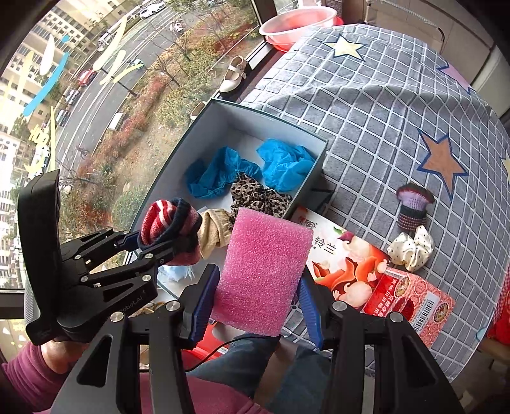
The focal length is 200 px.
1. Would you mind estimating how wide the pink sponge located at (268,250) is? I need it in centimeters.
4.2
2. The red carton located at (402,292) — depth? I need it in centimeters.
14.5
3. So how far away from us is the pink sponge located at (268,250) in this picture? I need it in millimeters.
104
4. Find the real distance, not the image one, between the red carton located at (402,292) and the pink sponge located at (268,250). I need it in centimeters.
15.5
